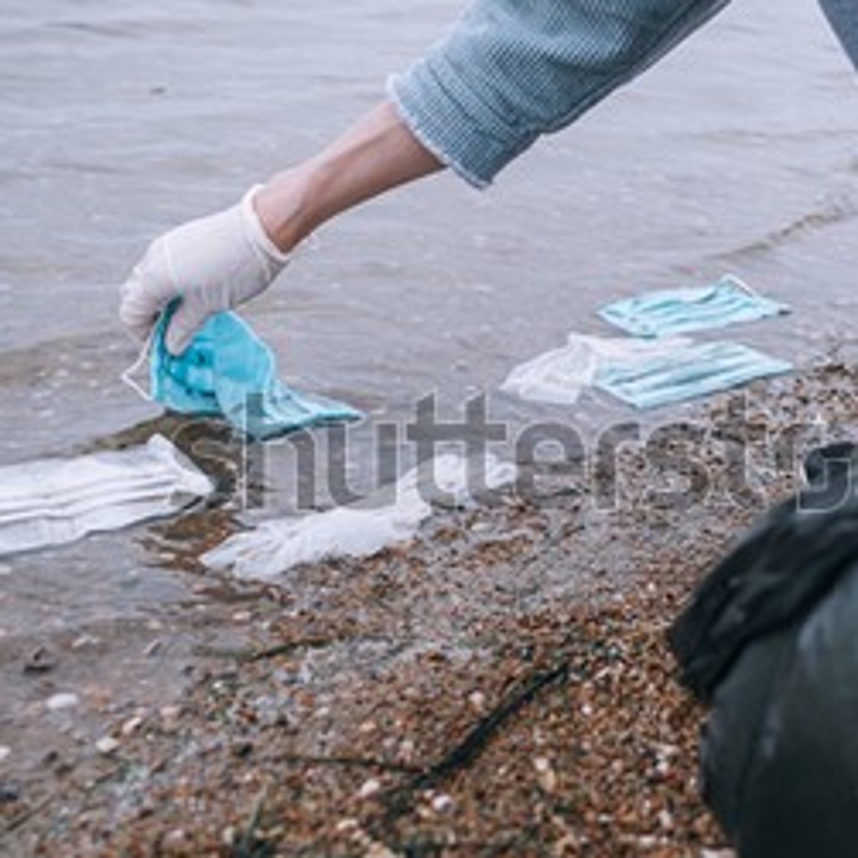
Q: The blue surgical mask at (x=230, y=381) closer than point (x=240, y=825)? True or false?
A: false
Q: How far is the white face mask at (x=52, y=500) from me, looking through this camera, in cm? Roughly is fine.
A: 101 centimeters
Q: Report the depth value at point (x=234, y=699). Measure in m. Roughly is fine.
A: 0.86 meters
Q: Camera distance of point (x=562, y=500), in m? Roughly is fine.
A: 1.05 meters
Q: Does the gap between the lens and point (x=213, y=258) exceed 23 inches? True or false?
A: true
